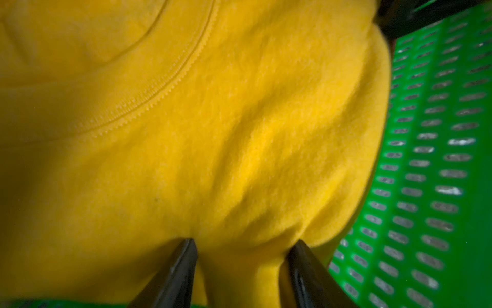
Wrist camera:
Operator: Say the move that gets the fingers lined up with the yellow shirt seen at (186, 133). Give it in m. A rough figure will do.
Robot: left 0.03m, then up 0.05m
Operator: how far forward along the tool axis is the yellow shirt seen at (186, 133) relative to the finger tips
Give it in m. A rough figure will do.
Robot: 0.02m
